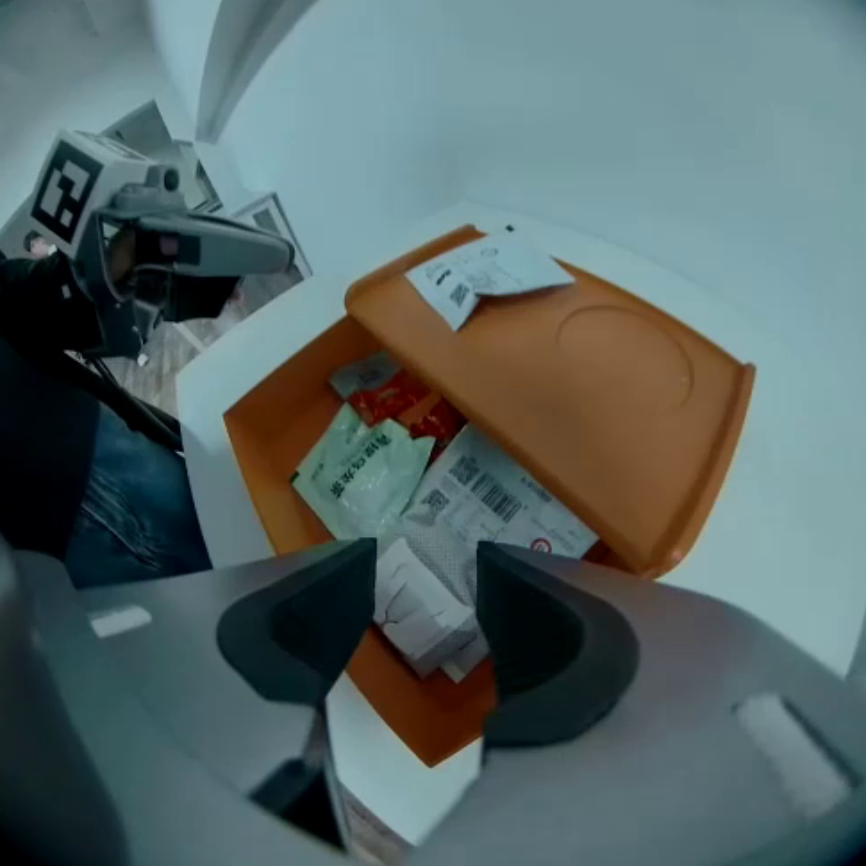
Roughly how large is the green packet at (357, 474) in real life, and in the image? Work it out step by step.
Real size ≈ 8.6 cm
Edges: (329, 531), (385, 420)
Apparent size = √((385 − 329)² + (531 − 420)²) = 124 px
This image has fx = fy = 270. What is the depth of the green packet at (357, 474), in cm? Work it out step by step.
Depth = focal length × real size / apparent size = 270 × 8.6 / 124 = 18.7 cm
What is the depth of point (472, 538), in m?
0.146
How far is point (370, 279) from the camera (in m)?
0.191
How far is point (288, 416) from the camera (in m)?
0.215
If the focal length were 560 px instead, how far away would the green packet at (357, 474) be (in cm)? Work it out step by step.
Depth = focal length × real size / apparent size = 560 × 8.6 / 124 = 38.8 cm
